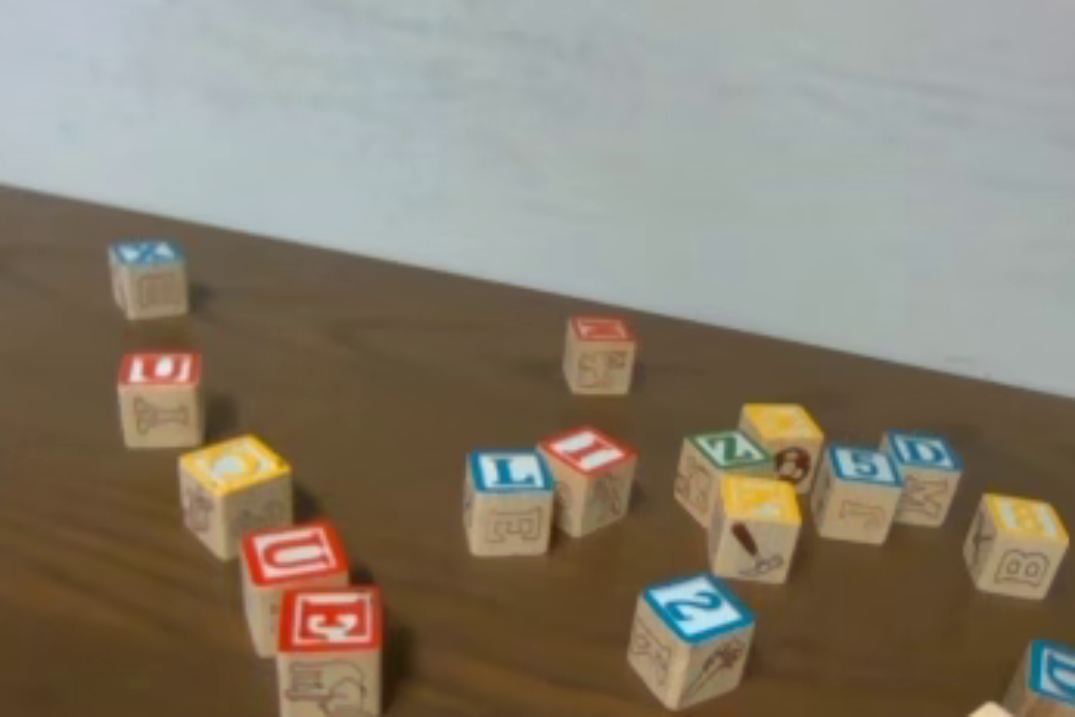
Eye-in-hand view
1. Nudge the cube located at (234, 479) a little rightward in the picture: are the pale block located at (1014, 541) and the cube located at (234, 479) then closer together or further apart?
closer together
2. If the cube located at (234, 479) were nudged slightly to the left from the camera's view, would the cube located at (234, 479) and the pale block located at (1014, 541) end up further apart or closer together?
further apart
